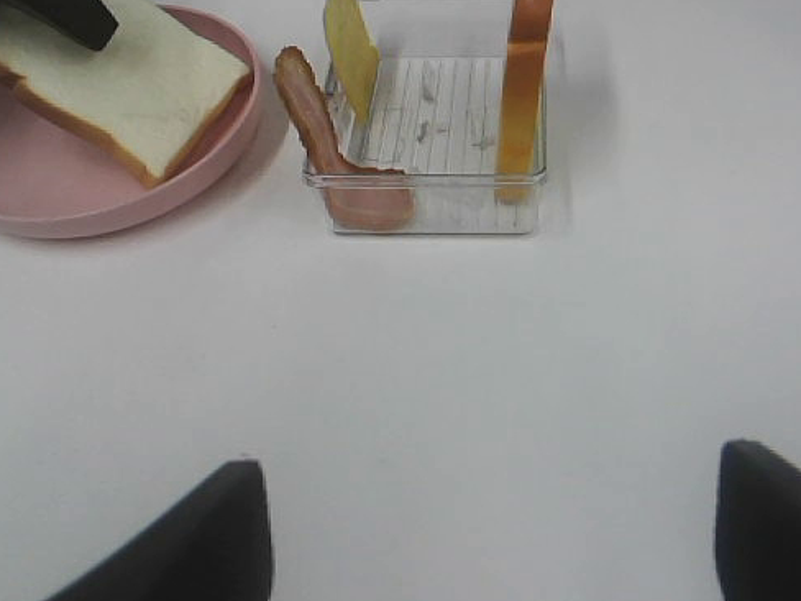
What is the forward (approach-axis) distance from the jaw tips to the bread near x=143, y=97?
392 mm
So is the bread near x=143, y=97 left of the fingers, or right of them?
left
